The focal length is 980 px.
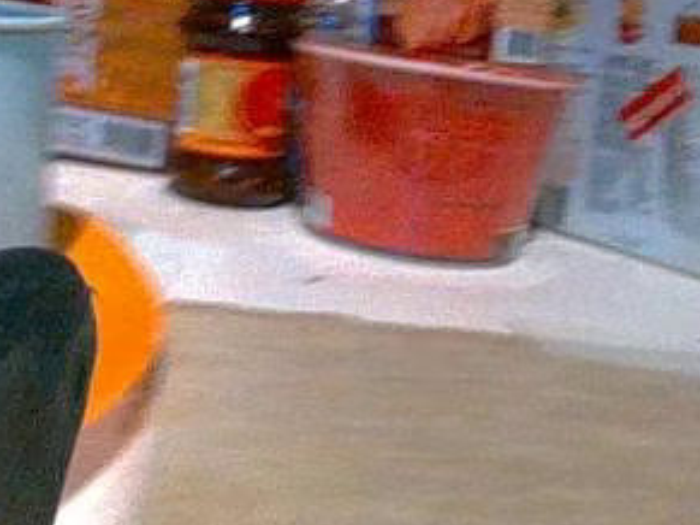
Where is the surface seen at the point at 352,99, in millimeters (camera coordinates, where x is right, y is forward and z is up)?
(1, 391, 66)

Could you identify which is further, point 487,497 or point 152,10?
point 152,10

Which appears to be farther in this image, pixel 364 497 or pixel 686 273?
pixel 686 273

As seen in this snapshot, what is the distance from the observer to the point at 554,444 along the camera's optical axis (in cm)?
24.1

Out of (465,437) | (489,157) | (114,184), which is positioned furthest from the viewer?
(114,184)

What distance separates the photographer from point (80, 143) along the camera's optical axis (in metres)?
0.50

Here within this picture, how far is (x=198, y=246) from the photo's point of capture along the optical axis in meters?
0.38

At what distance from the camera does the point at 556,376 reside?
28.3 cm

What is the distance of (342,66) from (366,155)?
37 mm

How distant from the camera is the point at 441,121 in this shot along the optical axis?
38.1cm

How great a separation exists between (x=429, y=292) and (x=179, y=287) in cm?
9.2

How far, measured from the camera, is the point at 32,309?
3.37 inches

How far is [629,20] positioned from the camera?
438mm

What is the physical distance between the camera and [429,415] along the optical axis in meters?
0.25

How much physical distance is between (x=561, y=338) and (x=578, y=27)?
19.6 centimetres

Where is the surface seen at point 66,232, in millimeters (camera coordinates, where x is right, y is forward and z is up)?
(-92, 312, 10)

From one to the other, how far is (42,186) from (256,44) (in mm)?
189

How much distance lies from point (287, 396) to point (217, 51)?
0.785 feet

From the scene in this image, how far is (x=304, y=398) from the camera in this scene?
0.804 feet

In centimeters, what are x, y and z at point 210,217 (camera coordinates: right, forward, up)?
(-6.2, 42.7, 2.0)

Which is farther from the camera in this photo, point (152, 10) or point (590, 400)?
point (152, 10)

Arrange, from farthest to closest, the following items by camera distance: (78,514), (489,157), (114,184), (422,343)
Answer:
1. (114,184)
2. (489,157)
3. (422,343)
4. (78,514)

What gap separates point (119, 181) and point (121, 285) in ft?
0.68
